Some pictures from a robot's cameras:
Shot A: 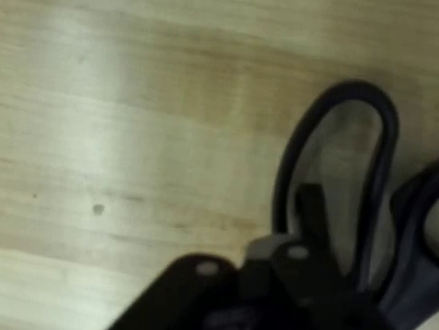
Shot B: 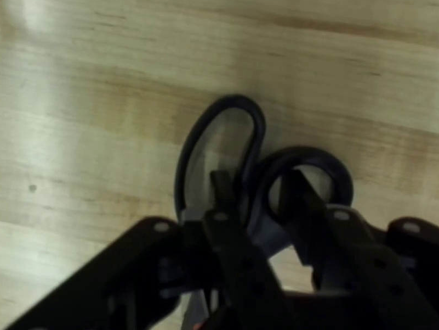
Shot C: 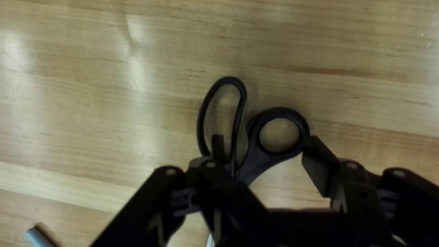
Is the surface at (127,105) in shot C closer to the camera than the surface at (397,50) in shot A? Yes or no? no
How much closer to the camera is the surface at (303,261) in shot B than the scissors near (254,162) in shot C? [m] 0.026 metres
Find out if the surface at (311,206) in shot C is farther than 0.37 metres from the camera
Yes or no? no
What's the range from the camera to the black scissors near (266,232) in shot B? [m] 0.174 metres
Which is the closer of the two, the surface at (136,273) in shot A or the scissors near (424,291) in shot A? the scissors near (424,291) in shot A
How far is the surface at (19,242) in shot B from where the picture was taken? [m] 0.183 metres
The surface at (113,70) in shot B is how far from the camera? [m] 0.166 metres
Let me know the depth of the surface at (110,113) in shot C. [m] 0.194 metres
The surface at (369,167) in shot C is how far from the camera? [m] 0.177 metres
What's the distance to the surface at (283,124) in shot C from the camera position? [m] 0.179 metres
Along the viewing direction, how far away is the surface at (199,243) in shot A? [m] 0.184 metres
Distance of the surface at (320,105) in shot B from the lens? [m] 0.168 metres
